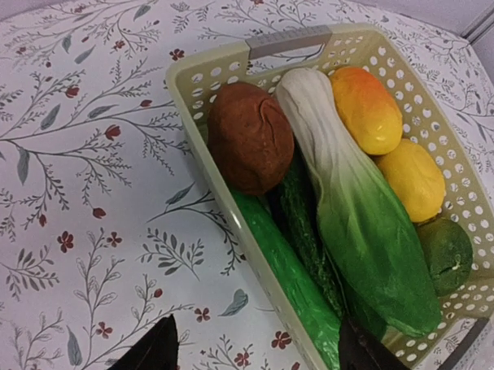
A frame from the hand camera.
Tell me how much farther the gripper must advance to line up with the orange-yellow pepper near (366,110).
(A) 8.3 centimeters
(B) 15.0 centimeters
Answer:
(B)
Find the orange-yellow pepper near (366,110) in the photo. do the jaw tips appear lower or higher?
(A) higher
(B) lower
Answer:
(B)
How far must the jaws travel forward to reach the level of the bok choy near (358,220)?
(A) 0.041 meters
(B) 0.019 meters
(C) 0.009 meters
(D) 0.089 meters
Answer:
(D)
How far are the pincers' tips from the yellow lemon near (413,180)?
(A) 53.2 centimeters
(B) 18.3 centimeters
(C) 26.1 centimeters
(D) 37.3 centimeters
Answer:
(B)
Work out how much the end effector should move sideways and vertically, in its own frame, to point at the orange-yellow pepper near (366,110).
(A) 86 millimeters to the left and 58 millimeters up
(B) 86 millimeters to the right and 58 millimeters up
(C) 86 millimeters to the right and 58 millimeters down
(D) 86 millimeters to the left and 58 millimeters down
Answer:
(B)
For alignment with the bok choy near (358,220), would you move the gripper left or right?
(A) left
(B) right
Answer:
(B)
